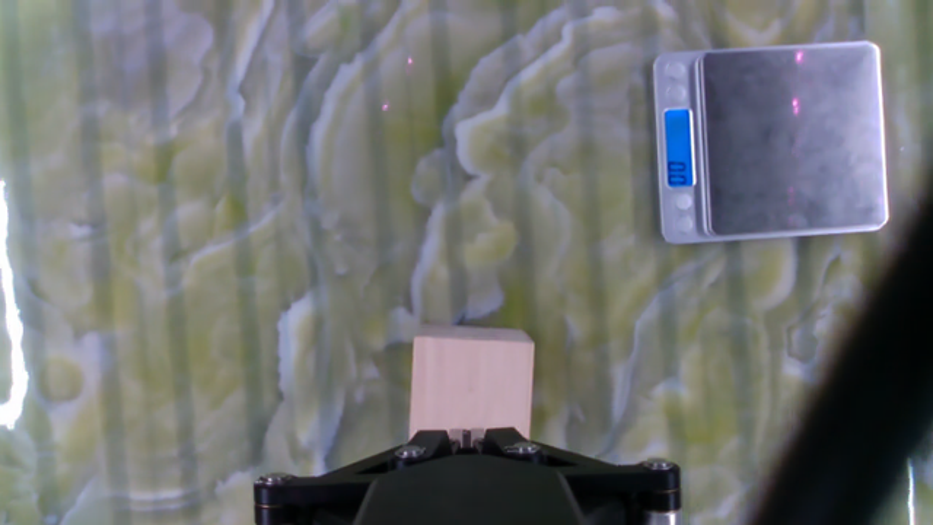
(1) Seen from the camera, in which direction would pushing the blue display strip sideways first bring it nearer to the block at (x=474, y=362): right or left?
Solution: Left.
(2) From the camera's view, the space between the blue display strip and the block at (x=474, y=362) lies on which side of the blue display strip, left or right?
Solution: Left.
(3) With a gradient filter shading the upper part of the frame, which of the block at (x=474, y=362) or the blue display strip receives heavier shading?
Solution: The blue display strip.
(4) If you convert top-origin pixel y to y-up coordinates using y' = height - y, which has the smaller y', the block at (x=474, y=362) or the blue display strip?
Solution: The block.
